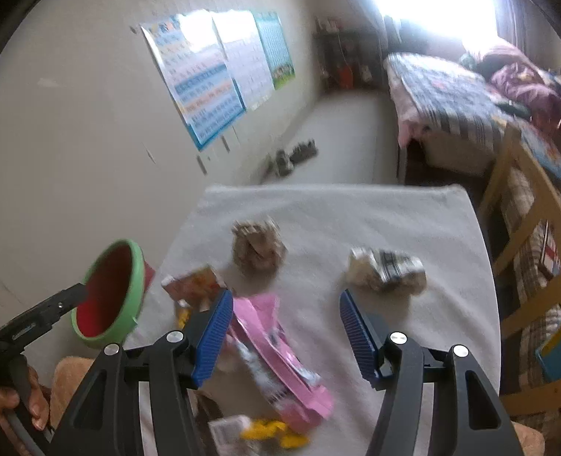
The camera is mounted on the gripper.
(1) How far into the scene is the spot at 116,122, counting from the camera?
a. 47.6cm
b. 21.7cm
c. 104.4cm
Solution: a
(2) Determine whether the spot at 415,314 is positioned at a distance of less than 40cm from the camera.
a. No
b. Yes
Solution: b
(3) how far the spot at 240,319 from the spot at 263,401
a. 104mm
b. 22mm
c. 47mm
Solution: a
